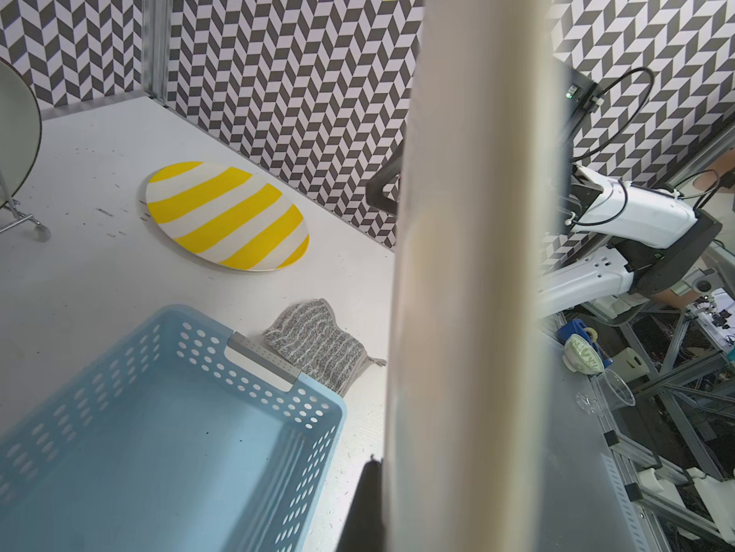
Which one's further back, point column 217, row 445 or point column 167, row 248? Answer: Point column 167, row 248
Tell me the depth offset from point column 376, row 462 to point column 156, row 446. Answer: About 20.8 cm
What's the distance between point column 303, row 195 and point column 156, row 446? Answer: About 56.6 cm
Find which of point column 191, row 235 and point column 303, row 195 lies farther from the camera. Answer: Point column 303, row 195
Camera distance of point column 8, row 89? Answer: About 27.2 cm
